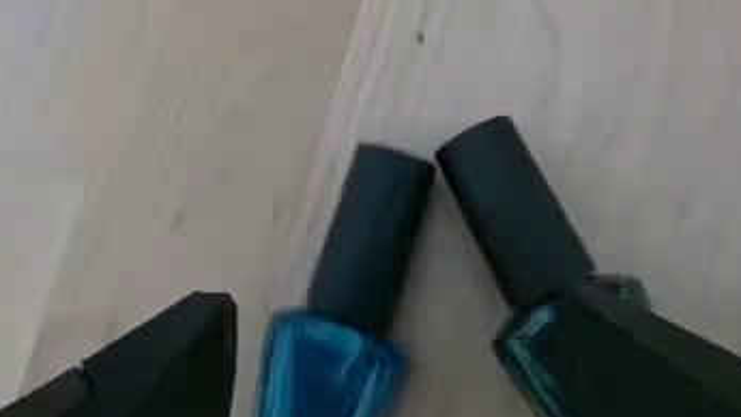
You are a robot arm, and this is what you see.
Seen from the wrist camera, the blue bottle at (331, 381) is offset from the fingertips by 0.4 in left.
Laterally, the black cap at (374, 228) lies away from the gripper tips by 0.1 in left.
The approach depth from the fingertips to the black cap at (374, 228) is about 0.5 in.
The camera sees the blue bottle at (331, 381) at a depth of 4.6 in.
